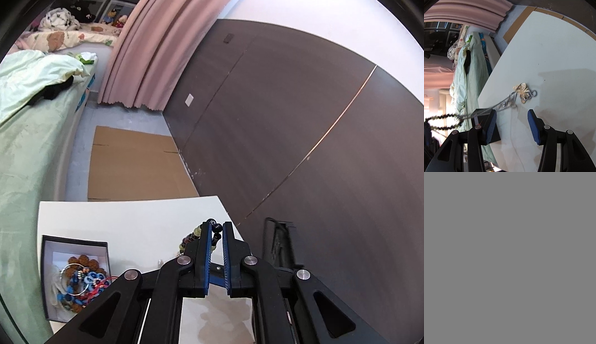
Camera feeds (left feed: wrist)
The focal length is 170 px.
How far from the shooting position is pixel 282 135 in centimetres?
70.7

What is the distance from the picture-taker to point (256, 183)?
0.800m

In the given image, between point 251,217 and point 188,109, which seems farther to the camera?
point 188,109

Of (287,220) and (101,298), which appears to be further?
(287,220)

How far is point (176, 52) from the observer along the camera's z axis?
4.020 feet

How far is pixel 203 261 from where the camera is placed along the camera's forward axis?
2.91 inches

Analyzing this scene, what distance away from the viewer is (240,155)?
34.97 inches

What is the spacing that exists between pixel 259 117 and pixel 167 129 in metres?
1.007

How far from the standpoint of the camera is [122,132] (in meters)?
1.192

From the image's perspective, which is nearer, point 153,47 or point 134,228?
point 134,228

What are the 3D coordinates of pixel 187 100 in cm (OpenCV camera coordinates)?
(-21.0, -60.2, 135.5)

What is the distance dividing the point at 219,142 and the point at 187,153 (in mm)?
350

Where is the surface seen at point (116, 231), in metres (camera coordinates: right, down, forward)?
(-0.174, 0.104, 0.262)

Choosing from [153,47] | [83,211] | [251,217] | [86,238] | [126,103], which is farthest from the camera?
[126,103]

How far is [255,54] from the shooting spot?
2.742ft

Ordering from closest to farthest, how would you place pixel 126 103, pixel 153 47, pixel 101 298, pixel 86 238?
pixel 101 298, pixel 86 238, pixel 153 47, pixel 126 103

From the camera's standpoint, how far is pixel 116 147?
3.432 ft

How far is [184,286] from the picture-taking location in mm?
58

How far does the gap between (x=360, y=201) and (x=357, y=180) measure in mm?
78

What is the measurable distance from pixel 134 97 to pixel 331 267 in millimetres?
1827

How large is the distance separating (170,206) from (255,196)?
20.54 inches

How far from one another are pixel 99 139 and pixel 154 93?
28.68 inches

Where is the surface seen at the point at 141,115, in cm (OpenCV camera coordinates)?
(-68.3, -55.6, 151.4)
